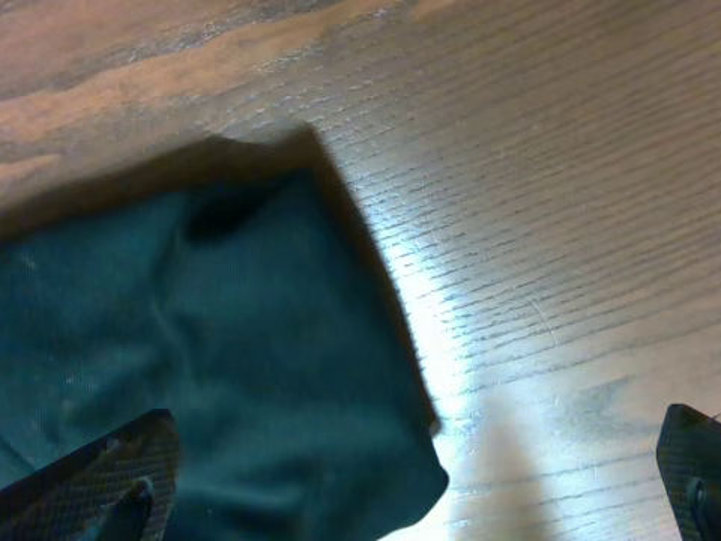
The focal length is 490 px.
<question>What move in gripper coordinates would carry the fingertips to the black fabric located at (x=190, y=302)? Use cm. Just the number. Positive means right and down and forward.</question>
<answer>-9.4, 2.6, 10.5</answer>
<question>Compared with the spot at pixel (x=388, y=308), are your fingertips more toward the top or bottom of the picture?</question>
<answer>bottom</answer>
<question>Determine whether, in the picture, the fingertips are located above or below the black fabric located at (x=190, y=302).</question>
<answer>below</answer>
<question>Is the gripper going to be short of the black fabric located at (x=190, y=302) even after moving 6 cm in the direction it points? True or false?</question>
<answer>true</answer>
